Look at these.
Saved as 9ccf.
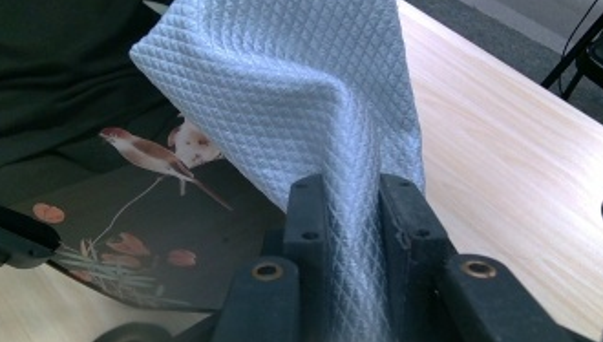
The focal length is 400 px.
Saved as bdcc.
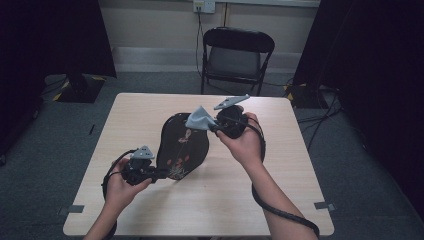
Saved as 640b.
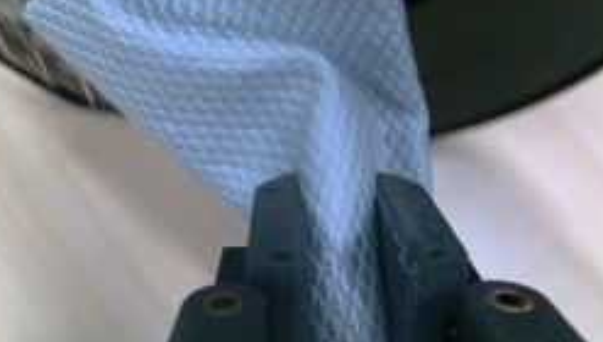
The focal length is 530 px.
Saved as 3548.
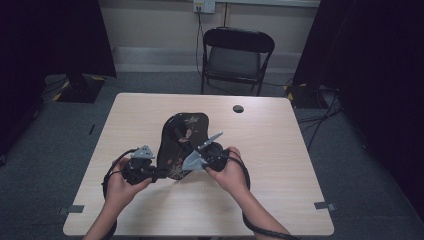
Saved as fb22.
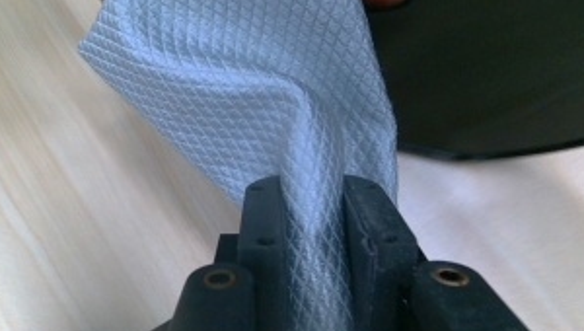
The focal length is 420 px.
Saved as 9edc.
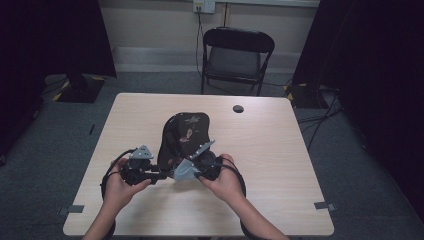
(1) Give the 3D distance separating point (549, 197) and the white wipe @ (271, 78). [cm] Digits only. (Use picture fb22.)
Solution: 13.5
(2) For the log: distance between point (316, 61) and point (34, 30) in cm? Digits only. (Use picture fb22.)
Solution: 14.9
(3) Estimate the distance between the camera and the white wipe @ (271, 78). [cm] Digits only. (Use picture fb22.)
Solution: 9.5
